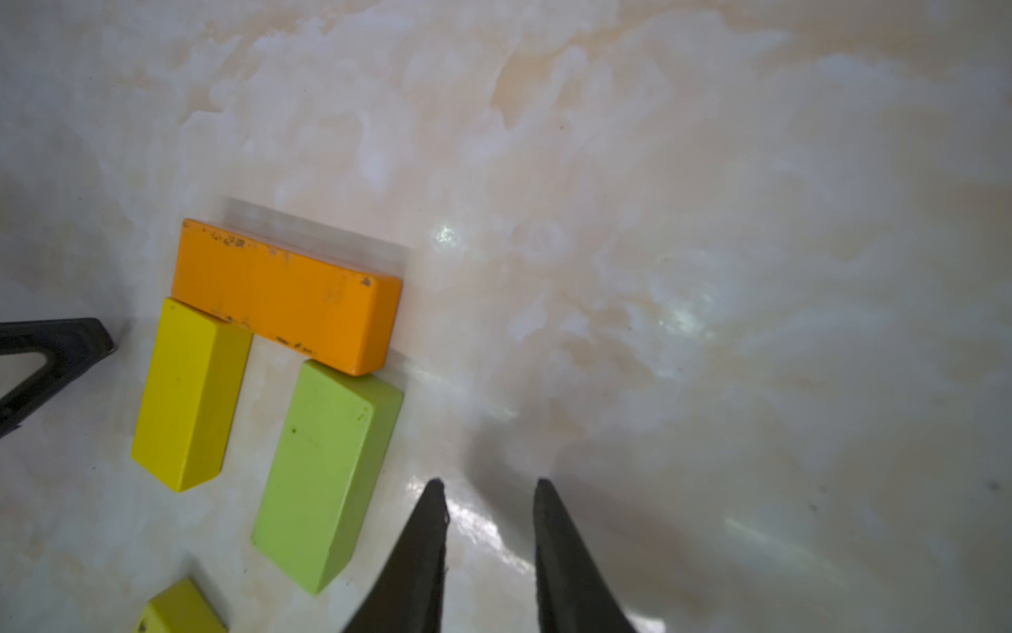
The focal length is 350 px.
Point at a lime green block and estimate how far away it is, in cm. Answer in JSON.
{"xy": [342, 412], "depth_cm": 10.5}
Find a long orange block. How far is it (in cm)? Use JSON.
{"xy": [311, 304], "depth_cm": 11.0}
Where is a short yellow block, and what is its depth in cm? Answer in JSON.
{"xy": [202, 348], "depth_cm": 12.4}
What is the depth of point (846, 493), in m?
0.080
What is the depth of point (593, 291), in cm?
9.8
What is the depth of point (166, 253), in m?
0.154
